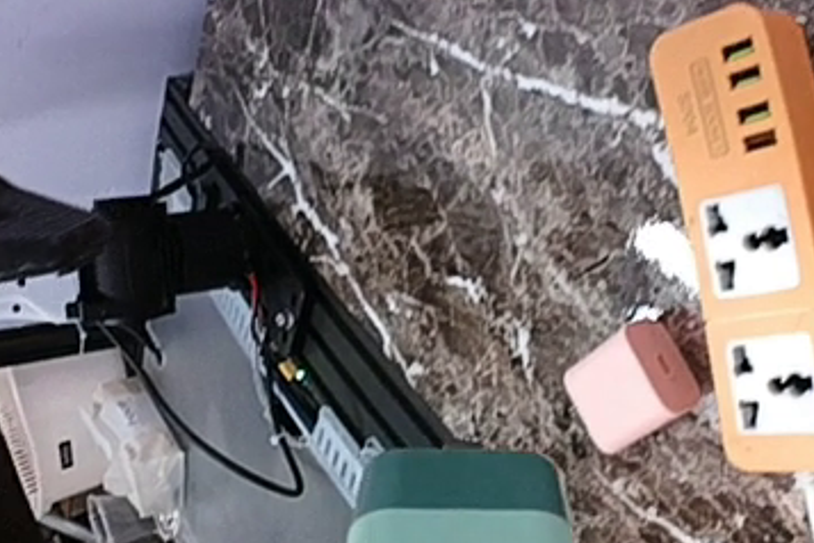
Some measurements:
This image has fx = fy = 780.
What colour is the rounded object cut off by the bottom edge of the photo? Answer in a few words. Green, in two shades.
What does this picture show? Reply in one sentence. It shows an orange power strip and a pink cube-shaped adapter on a brown marbled surface, with a green object at the bottom edge and black equipment with wires on the left.
What's the grasp width for the pink cube adapter at column 630, row 386? 5.0 centimetres
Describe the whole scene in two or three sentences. A brown marbled surface with white veins fills much of the view, with an orange power strip along the right edge and a pink cube-shaped adapter beside it. On the left are a black rail, a black mechanical part, wires and a small green light, with a white box and a clear plastic-wrapped item below. A two-tone green object pokes in from the bottom edge.
